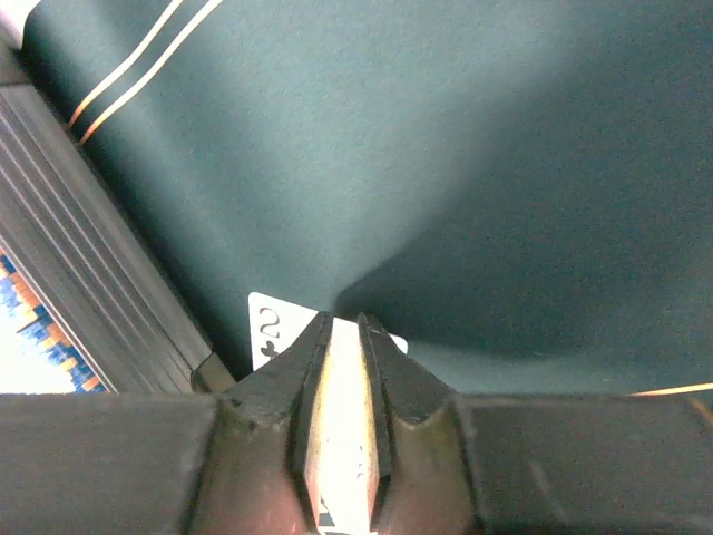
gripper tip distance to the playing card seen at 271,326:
35 mm
